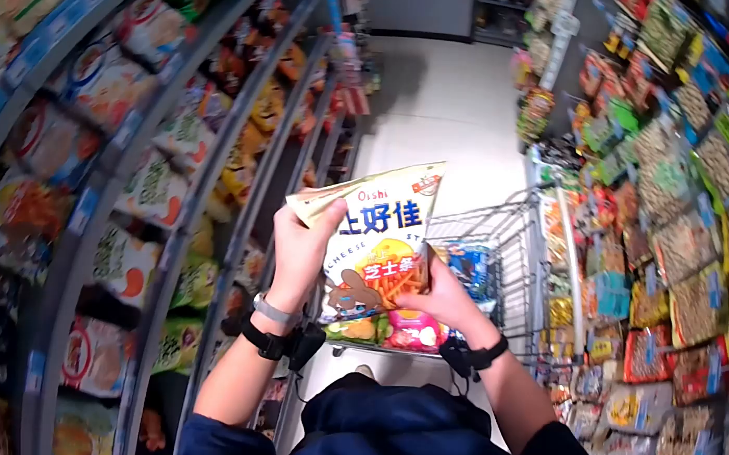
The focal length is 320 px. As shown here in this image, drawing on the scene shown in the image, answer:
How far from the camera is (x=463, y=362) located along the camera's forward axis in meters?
0.441

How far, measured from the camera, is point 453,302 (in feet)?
1.364

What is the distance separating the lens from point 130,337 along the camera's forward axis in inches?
19.87

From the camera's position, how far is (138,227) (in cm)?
60.0

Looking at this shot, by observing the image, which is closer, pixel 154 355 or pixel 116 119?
pixel 116 119

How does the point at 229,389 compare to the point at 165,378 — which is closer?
the point at 229,389

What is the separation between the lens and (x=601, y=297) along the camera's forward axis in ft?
3.029

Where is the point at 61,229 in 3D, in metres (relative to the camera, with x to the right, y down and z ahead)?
(-0.538, 0.005, 0.381)

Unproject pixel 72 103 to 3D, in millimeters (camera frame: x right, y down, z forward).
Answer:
(-523, -231, 366)

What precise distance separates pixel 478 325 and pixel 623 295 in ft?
3.087

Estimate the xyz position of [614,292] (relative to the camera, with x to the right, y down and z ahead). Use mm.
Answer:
(933, 236, 898)

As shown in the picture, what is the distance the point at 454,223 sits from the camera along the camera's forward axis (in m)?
1.040

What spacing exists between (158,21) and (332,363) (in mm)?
1504

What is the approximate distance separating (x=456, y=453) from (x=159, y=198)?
682 millimetres

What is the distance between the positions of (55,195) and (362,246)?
0.547 metres

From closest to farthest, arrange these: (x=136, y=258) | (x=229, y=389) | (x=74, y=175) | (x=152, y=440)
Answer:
(x=229, y=389) → (x=74, y=175) → (x=136, y=258) → (x=152, y=440)

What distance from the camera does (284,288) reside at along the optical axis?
0.365 meters

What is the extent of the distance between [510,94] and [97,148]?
2098 mm

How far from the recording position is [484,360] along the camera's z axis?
409mm

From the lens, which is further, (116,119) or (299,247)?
(116,119)

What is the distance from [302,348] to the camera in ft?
1.295

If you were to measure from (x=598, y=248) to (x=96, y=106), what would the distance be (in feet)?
5.053

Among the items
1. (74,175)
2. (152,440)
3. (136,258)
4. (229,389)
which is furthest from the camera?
(152,440)
